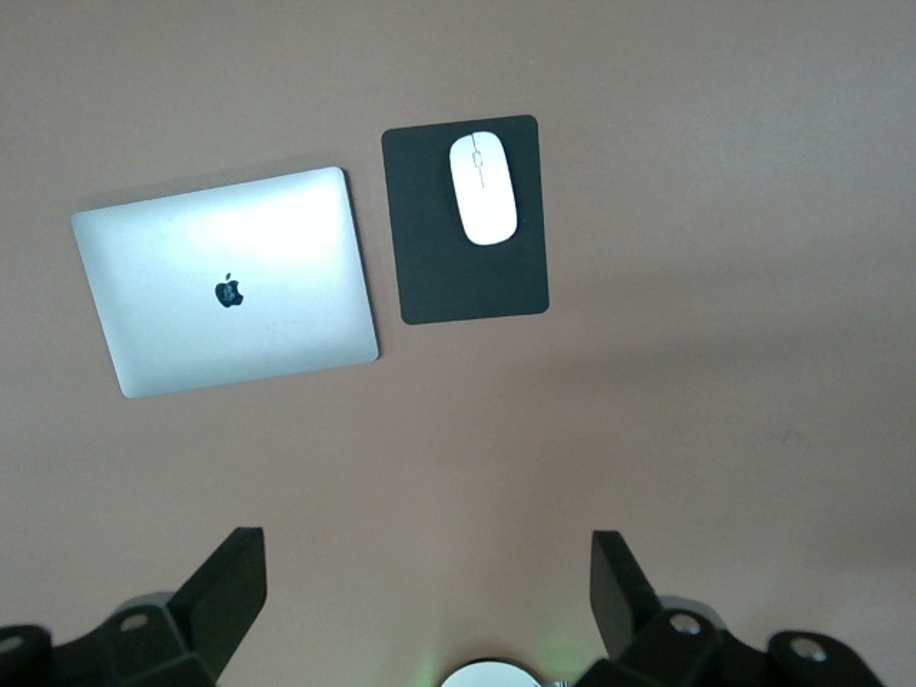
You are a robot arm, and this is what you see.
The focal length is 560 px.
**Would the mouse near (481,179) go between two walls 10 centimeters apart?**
Yes.

